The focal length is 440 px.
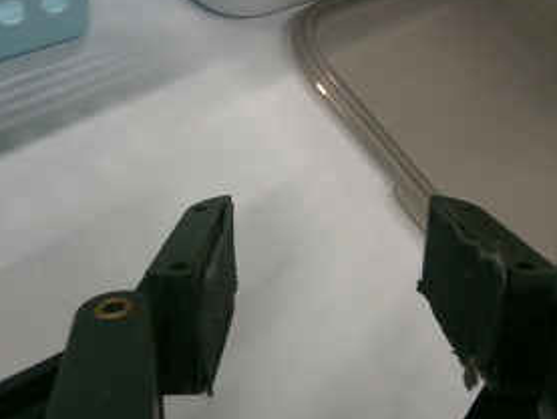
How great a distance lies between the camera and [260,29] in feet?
0.679

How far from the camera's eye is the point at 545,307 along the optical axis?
0.221 feet

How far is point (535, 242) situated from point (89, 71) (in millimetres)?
208

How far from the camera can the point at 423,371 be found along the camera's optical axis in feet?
0.517

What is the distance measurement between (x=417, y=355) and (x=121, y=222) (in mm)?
115

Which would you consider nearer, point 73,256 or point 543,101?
point 73,256

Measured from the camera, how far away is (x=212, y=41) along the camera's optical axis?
0.636ft

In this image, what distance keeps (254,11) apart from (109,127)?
8.9cm

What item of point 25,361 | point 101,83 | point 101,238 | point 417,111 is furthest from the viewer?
point 417,111

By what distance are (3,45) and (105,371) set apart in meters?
0.139

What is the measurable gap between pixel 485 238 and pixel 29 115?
14.8 centimetres

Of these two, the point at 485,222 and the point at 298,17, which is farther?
the point at 298,17

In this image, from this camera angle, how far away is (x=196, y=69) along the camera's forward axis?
0.184 m

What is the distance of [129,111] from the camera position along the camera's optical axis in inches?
6.50

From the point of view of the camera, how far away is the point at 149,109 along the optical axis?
0.168 m

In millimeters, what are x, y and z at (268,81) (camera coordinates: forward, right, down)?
(195, -4, -57)

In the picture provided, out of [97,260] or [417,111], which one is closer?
[97,260]

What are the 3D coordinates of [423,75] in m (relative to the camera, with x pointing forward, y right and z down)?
(0.228, 0.078, -0.072)

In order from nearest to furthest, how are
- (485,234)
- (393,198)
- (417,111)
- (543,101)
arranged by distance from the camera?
(485,234), (393,198), (417,111), (543,101)

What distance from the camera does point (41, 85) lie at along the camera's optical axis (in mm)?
158

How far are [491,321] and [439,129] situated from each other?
0.160 m

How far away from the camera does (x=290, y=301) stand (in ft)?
0.502

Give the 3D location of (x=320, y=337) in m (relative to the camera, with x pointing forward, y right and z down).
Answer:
(0.151, 0.015, 0.044)
